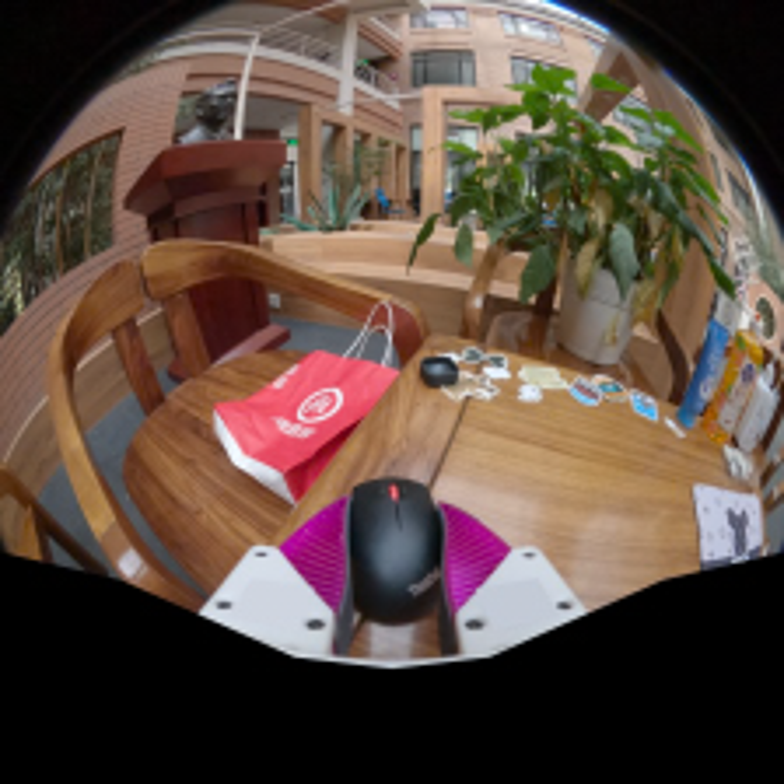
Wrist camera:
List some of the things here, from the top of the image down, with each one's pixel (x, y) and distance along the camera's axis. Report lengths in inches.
- wooden podium: [218, 190], 36.1 in
- wooden chair: [176, 267], 21.6 in
- wooden chair: [512, 327], 36.6 in
- sticker: [474, 355], 15.7 in
- sticker: [537, 376], 14.4 in
- sticker: [607, 386], 13.9 in
- sticker: [582, 390], 13.5 in
- sticker: [530, 393], 13.2 in
- sticker: [645, 407], 12.4 in
- red paper bag: [281, 435], 17.6 in

